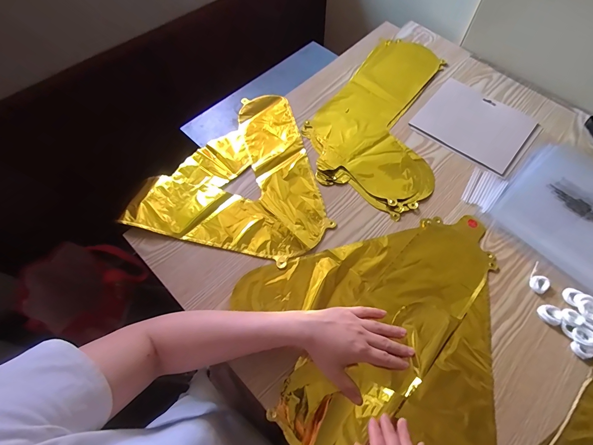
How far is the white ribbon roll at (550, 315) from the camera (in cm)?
44.3
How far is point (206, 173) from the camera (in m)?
0.561
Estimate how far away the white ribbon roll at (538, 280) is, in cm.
46.6
